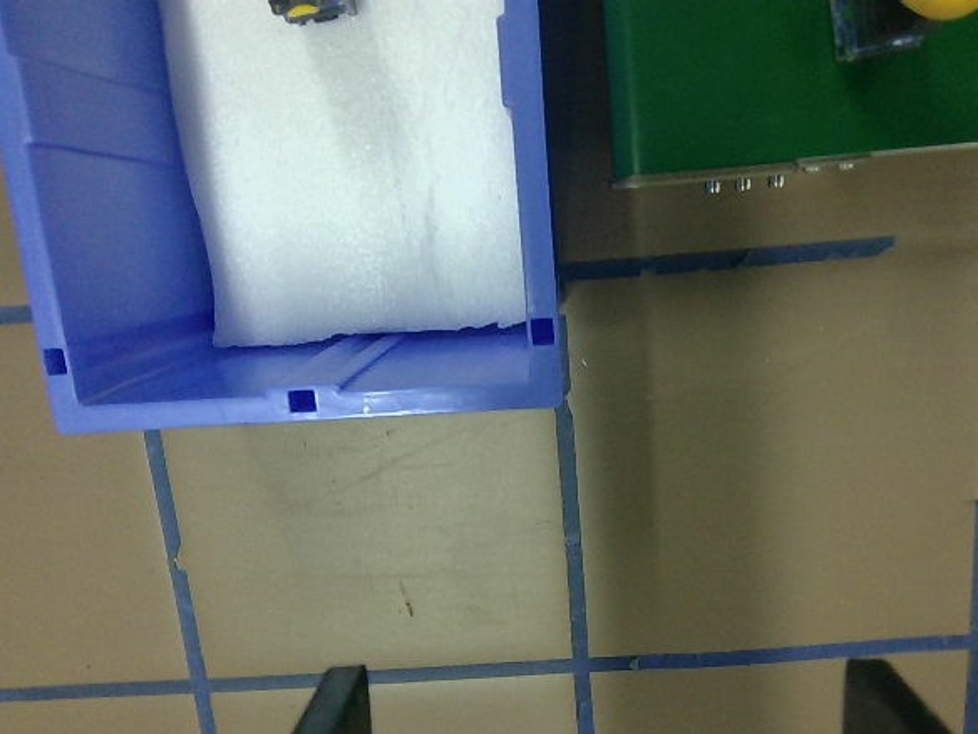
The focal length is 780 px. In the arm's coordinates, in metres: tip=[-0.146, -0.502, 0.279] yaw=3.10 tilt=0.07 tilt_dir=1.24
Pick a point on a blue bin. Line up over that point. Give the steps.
Blue bin: pixel (106, 217)
Going straight down, the gripper lands at: (574, 416)
Gap right in the picture ≈ -0.199 m
Gap up in the picture ≈ 0.110 m
Picture right, in the arm's axes = (cos(yaw), sin(yaw)) = (cos(3.10), sin(3.10)) = (-0.999, 0.042)
Picture up, in the arm's axes = (-sin(yaw), cos(yaw)) = (-0.042, -0.999)
Move = gap right × picture right + gap up × picture up = -0.199 × (-0.999, 0.042) + 0.110 × (-0.042, -0.999) = (0.194, -0.118) m
New position = tip + move = (-0.146, -0.502) + (0.194, -0.118) = (0.048, -0.620) m
Distance to move = √(0.194² + (-0.118)²) = 0.227 m
Lined up to begin with (within 0.02 m)? 0.227 ≥ 0.02, so no
